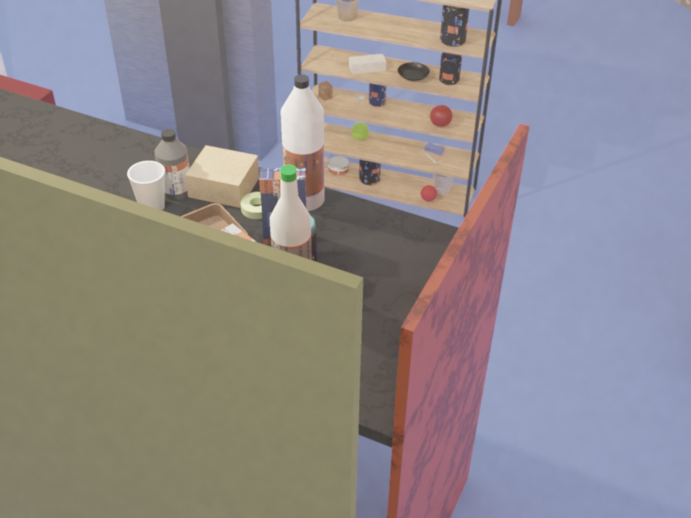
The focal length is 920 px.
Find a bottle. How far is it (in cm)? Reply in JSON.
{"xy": [305, 138], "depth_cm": 189.8}
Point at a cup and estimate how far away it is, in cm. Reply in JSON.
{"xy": [148, 183], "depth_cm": 194.5}
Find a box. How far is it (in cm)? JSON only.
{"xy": [222, 176], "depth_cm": 201.4}
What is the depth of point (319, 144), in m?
1.93
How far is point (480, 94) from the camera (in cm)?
304.3
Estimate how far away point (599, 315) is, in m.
3.04
